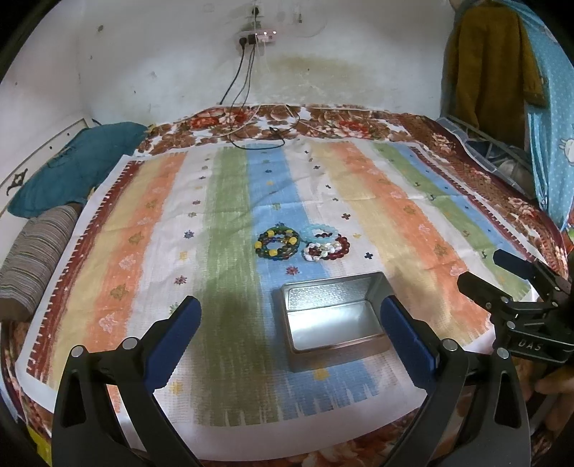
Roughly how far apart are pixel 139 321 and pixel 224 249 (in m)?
0.200

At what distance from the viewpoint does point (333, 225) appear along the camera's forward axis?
448mm

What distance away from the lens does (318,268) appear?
37.0 cm

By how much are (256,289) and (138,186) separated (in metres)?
0.522

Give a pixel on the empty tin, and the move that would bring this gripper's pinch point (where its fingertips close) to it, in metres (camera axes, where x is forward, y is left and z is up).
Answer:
(332, 316), offset (0.169, -0.060, -0.079)

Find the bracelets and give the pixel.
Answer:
[293, 240]

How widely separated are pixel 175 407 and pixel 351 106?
1314mm

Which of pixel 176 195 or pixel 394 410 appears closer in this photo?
pixel 394 410

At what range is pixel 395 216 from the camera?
18.84 inches

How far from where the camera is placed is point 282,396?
21.0 cm

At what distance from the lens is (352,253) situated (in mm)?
395

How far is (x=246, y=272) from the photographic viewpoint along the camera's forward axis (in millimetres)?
354

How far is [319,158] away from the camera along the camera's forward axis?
0.674 meters

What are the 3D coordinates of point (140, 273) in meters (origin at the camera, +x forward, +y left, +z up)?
(0.330, 0.273, -0.065)

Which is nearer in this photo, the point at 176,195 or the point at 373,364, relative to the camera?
the point at 373,364

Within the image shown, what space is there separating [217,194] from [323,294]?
14.40 inches

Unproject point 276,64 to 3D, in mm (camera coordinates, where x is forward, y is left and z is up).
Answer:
(806, 67, 812)

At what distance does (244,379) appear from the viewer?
0.225 metres

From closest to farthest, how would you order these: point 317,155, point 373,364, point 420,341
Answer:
point 420,341 → point 373,364 → point 317,155
